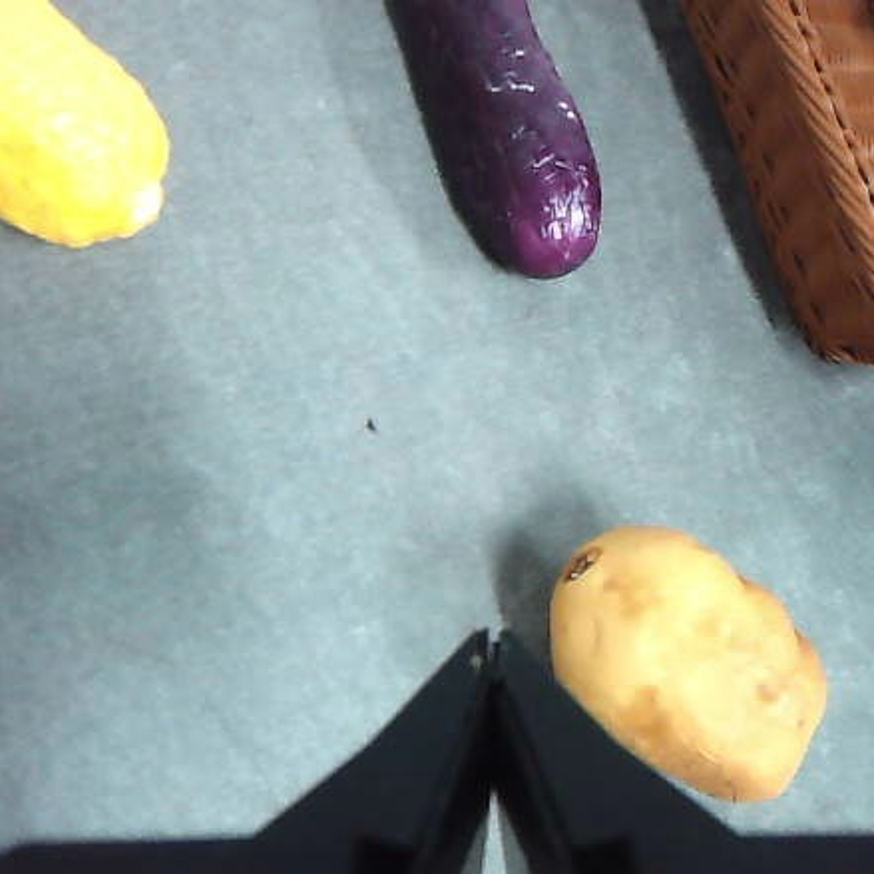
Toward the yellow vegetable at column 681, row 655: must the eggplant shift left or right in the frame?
right
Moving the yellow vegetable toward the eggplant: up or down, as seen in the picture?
up
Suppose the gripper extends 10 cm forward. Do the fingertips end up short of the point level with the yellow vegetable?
no
